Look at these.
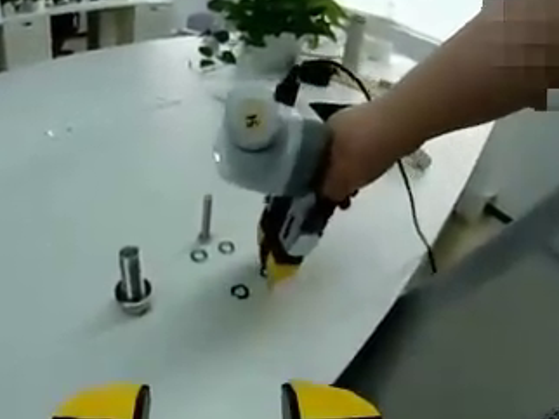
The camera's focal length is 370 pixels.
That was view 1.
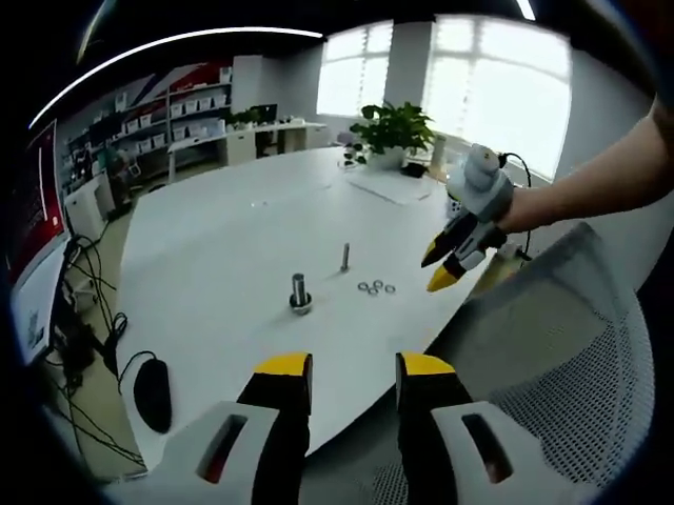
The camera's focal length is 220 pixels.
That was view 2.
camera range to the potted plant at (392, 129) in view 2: 34.6 inches.
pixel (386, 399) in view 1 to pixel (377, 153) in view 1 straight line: 8.3 inches.
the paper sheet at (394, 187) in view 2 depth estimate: 32.0 inches.
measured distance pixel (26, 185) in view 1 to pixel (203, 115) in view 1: 14.7 inches.
